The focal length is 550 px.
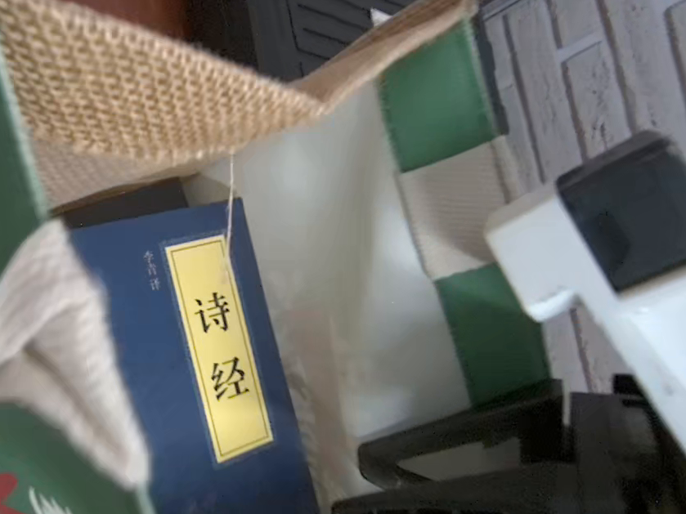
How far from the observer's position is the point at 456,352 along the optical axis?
258 mm

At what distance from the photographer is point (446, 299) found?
0.252m

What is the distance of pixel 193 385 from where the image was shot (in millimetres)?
235

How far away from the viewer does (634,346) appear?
194mm

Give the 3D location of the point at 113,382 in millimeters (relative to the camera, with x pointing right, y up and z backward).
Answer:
(-32, -17, -71)

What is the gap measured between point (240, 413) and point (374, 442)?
62mm

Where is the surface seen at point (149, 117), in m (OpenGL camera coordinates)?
(-0.038, 0.026, -0.106)

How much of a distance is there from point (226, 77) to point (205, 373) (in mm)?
159

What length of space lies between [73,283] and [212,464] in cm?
18.8

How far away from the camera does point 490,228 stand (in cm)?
20.8

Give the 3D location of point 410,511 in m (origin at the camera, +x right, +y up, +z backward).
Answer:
(0.024, -0.092, -0.222)

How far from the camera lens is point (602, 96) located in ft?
2.296

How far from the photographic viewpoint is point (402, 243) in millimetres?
248

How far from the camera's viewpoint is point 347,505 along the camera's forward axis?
233 millimetres

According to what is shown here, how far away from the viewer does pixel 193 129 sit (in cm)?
11.7

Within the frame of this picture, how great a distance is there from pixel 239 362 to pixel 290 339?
0.029 m
